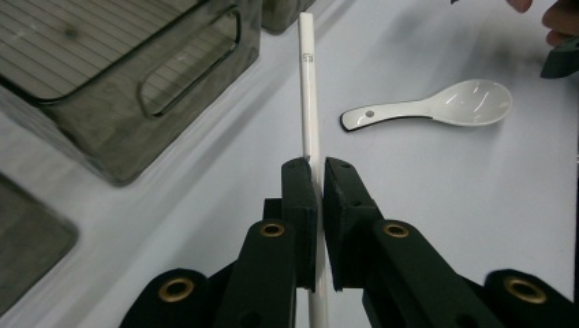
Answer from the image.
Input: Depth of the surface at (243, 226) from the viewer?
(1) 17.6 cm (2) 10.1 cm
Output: (1)
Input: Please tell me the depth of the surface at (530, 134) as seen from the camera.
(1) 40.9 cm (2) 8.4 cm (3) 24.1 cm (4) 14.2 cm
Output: (3)
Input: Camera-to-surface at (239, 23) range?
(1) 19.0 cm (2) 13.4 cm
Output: (1)
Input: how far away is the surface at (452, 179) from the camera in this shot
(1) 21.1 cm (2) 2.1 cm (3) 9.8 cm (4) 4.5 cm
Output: (1)
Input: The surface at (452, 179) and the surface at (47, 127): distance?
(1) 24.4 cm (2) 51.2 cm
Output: (1)
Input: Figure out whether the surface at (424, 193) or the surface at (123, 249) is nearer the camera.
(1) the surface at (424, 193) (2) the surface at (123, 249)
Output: (2)
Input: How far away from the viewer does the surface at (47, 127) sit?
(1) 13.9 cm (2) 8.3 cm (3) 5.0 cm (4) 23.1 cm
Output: (1)
